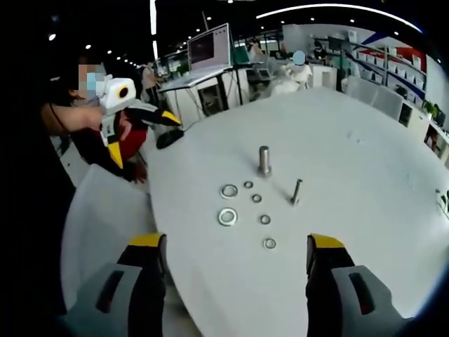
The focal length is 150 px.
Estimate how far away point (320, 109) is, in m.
0.513
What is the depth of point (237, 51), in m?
1.247
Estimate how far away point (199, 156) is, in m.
0.397
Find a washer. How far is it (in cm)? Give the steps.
Location: (228, 217)
Opposite edges: (218, 217), (237, 217)
Size in the image = 237 - 218 = 19 px
Actual size ≈ 3.4 cm
Depth = focal length * actual size / size in the image = 150 * 3.4 / 19 = 26.8 cm
